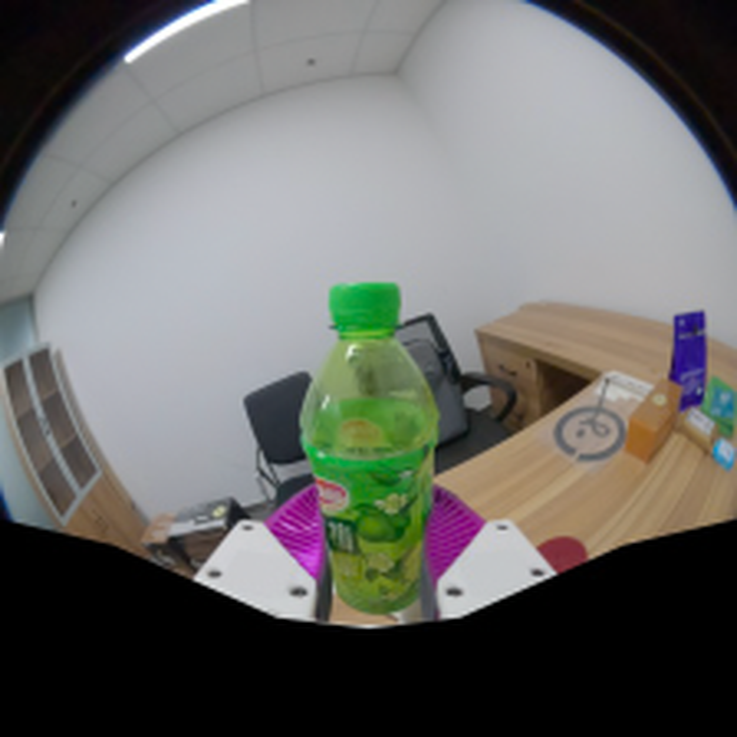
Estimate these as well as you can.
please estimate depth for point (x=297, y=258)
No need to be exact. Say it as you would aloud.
one hundred forty-two centimetres

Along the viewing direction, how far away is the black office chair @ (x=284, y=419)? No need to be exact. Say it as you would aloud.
one hundred thirty centimetres

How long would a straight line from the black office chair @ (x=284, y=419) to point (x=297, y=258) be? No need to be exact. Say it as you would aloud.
eighty-three centimetres

